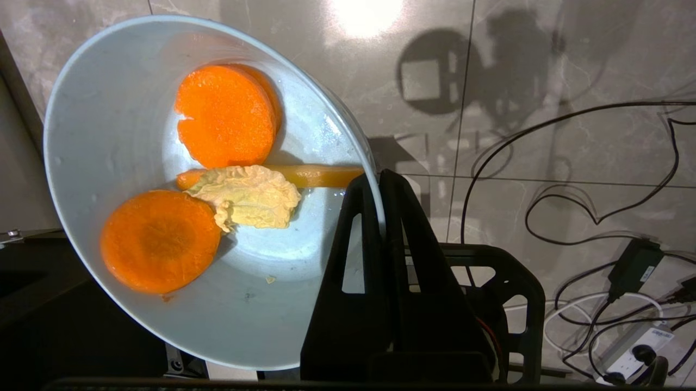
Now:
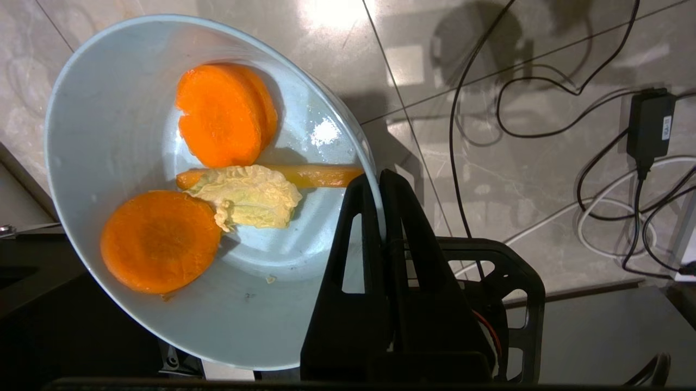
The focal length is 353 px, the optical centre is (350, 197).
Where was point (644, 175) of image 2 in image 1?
[612, 300]
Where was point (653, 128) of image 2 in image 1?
[638, 271]
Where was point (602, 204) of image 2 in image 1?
[571, 309]
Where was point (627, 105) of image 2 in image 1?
[625, 244]
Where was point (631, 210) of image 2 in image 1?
[589, 320]
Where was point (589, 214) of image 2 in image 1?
[559, 313]
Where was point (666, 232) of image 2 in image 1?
[605, 344]
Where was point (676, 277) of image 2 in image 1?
[598, 379]
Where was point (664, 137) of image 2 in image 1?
[642, 279]
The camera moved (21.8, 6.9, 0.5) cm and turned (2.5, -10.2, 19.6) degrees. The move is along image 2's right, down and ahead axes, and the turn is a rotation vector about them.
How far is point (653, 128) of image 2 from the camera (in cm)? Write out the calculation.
Same point in image 1: (638, 271)
Lens distortion: small
Without the rotation = (638, 271) rotated by (-2.5, 10.2, -19.6) degrees = (777, 169)
Parallax in x = 777 − 653 = 124 px
Pixels from centre = 777 − 350 = 427 px
Depth = (focal length × move right − pixels from centre × move ahead) / parallax = (353 × 21.8 − 427 × 0.5) / 124 = (7695.4 − 213.5) / 124 = 7481.9 / 124 = 60.3 cm
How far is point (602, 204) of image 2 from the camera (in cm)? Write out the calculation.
Same point in image 1: (571, 309)
Lens distortion: small
Without the rotation = (571, 309) rotated by (-2.5, 10.2, -19.6) degrees = (707, 238)
Parallax in x = 707 − 602 = 105 px
Pixels from centre = 707 − 350 = 357 px
Depth = (focal length × move right − pixels from centre × move ahead) / parallax = (353 × 21.8 − 357 × 0.5) / 105 = (7695.4 − 178.5) / 105 = 7516.9 / 105 = 71.6 cm
